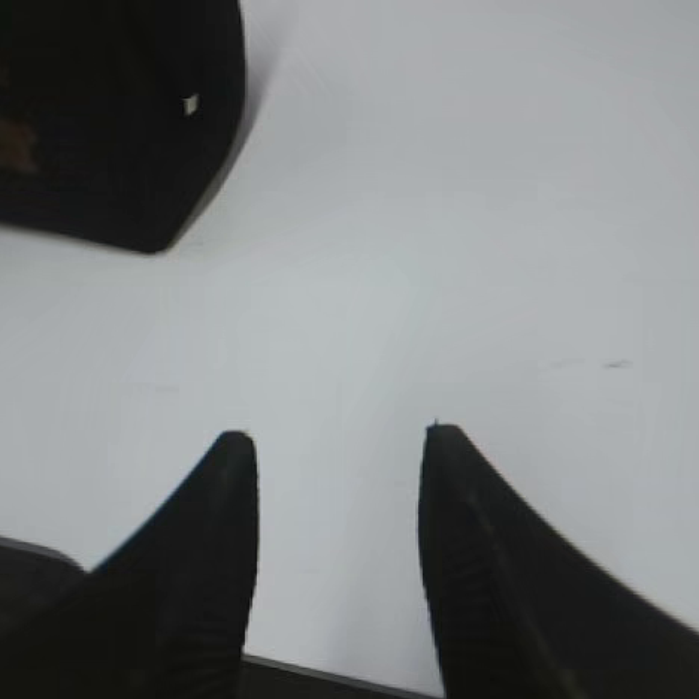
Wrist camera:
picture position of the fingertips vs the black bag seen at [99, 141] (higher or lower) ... lower
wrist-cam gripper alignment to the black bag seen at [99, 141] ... left 13 centimetres, then up 0 centimetres
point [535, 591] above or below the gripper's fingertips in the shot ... below
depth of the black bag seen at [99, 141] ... 40 centimetres
